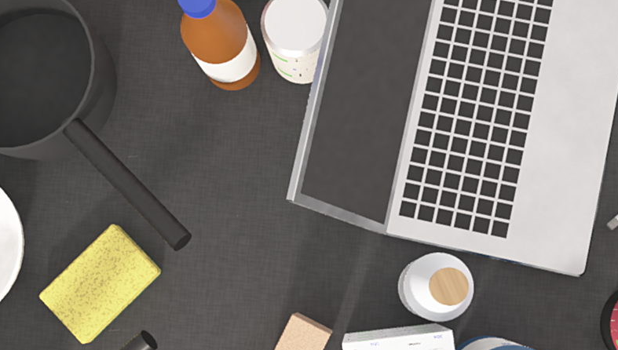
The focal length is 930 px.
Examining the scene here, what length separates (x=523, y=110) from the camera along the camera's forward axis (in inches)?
37.62

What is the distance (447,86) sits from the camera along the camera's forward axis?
0.963 m

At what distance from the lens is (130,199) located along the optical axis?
0.865 metres

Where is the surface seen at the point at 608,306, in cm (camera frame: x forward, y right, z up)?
(92.1, 29.7, -13.0)

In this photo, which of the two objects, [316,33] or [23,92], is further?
[23,92]

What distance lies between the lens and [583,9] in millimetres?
966

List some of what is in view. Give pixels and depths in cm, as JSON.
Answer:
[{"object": "sponge", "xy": [100, 283], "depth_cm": 94.2}, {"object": "bottle", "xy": [218, 37], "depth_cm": 82.5}, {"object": "pot", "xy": [46, 88], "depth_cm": 99.5}, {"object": "can", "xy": [294, 32], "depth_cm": 86.6}]

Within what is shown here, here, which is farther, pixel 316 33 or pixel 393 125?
pixel 393 125

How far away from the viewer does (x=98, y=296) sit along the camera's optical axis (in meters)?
0.941

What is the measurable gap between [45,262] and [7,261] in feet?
0.127

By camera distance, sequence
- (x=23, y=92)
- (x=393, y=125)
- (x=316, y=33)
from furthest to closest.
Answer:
1. (x=23, y=92)
2. (x=393, y=125)
3. (x=316, y=33)

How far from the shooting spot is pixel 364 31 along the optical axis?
855mm

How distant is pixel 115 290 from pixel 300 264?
190mm

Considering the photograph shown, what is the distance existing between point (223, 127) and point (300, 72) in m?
0.111

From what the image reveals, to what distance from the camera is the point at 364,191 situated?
2.939 ft

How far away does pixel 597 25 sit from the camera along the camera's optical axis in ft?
3.161

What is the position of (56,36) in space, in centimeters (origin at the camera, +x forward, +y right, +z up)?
(100.1, -27.4, 15.0)

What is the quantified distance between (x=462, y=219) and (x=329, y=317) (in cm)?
16.9
